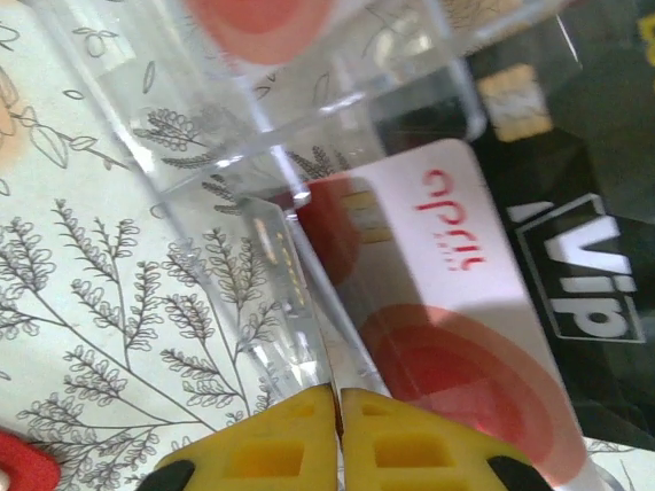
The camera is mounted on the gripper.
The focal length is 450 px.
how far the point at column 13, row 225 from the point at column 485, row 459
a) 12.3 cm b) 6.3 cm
a
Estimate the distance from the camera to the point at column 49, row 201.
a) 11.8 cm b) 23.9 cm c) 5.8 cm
a
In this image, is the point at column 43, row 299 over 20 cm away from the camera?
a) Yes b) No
b
